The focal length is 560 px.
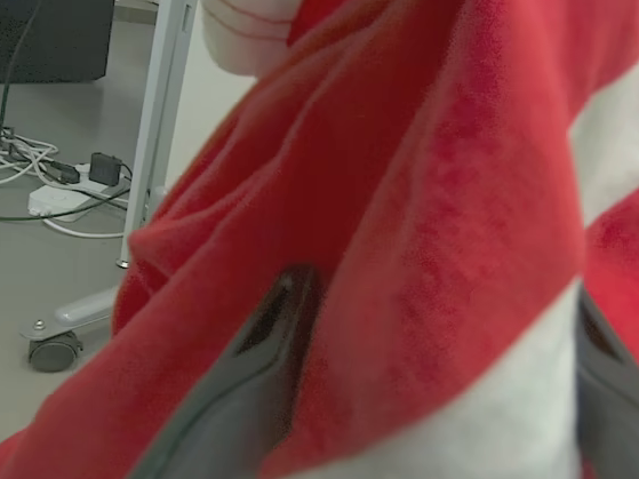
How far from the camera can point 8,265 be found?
104.5 cm

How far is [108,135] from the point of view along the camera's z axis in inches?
68.30

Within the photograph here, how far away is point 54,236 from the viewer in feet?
3.824

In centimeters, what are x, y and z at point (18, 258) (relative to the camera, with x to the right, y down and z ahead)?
(-51.0, 3.5, 107.1)

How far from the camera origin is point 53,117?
1.776 metres

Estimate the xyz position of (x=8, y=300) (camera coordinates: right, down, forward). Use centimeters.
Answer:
(-47.5, 9.5, 96.4)

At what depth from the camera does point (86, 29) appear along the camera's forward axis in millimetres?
2035

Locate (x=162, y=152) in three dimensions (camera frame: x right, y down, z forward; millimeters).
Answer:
(-225, -127, 884)

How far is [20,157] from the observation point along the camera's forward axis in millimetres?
1398

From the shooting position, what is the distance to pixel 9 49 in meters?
1.810

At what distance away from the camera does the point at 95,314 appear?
0.873 m

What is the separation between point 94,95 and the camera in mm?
2043
